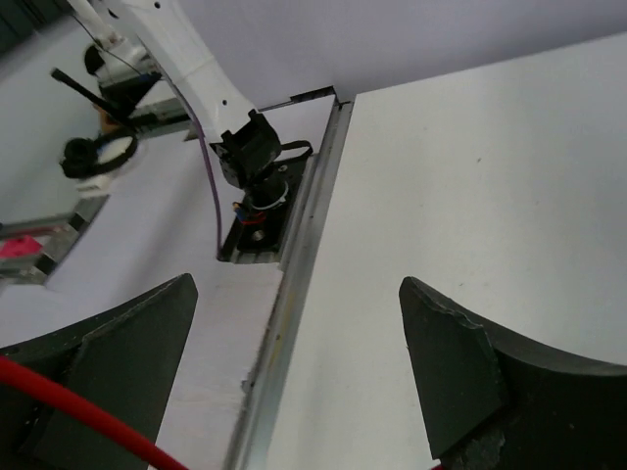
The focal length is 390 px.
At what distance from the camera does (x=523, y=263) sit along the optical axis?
39.6cm

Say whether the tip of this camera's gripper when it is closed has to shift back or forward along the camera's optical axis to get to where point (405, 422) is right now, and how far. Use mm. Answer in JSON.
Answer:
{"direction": "forward", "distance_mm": 189}

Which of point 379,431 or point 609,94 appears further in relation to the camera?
point 609,94

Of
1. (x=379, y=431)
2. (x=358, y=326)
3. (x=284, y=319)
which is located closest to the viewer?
(x=379, y=431)

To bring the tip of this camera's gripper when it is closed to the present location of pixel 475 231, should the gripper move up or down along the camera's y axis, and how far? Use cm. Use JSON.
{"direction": "up", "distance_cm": 2.7}

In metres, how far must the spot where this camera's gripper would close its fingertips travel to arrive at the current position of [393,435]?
0.254

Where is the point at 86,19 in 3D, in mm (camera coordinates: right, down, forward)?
(-740, -723, 1235)

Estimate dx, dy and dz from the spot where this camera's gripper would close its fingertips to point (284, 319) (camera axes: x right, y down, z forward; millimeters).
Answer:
(-29, 78, 313)

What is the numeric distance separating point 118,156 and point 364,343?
76.8 cm

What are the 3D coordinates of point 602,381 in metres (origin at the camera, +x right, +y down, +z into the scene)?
(0.037, 0.018, 0.049)

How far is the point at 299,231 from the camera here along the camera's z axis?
1.840 ft

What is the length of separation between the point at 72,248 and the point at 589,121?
907 millimetres

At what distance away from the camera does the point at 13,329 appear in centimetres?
65.6

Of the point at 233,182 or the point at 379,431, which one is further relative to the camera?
the point at 233,182

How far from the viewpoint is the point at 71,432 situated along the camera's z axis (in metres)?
0.073

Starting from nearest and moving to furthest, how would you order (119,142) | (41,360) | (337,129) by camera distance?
(41,360), (337,129), (119,142)

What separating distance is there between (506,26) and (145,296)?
745 mm

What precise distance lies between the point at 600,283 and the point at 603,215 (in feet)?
0.285

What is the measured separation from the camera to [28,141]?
208.3 centimetres

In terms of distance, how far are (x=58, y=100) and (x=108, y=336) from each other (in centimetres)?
275.9

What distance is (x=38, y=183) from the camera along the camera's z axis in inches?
81.81

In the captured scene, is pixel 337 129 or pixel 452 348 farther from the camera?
pixel 337 129

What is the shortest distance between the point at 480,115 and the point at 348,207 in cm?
25.0

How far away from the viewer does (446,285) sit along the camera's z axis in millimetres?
412

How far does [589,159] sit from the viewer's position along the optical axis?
45.2 centimetres

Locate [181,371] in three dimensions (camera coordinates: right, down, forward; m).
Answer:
(-0.161, 0.159, 0.465)

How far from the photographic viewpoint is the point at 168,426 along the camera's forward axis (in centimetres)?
42.1
